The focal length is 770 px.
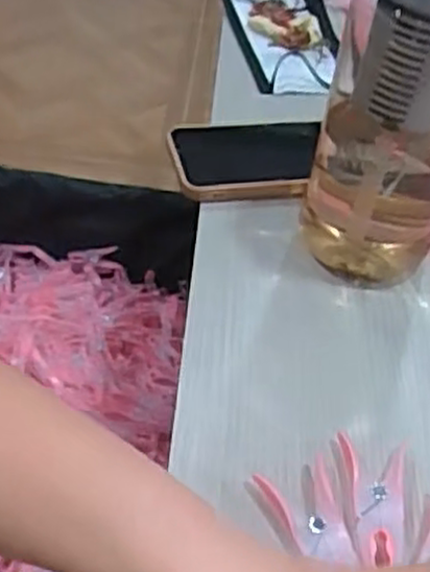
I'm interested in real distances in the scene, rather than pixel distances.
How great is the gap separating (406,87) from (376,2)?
1.70 inches

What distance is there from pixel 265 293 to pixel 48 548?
220 millimetres

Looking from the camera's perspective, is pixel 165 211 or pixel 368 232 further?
pixel 165 211

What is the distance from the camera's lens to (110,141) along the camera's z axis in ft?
5.911

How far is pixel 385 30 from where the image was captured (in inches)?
16.09

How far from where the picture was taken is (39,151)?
1.781m

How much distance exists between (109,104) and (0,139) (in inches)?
10.99

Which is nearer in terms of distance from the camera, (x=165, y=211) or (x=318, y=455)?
(x=318, y=455)

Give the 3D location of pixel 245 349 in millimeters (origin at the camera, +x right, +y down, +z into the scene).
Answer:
(17, 36, 429)

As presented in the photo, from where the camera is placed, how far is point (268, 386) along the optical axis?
0.410 m

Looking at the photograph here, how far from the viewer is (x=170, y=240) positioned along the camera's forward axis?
110.9cm

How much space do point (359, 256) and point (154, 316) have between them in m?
0.595

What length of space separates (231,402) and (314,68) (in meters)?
0.346

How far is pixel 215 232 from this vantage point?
0.500 m

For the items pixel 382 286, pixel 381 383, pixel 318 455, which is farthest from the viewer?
pixel 382 286

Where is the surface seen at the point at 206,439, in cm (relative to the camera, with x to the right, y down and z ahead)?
(-0.4, 7.7, 38.2)

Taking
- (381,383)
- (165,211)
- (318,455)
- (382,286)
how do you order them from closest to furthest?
(318,455) < (381,383) < (382,286) < (165,211)

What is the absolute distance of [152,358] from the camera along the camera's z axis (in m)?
0.974

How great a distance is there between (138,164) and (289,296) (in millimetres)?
1326

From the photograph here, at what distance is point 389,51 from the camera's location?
0.399 meters

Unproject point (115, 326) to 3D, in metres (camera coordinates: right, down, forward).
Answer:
(-0.129, 0.053, 1.007)

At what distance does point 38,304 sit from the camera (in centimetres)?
101.6
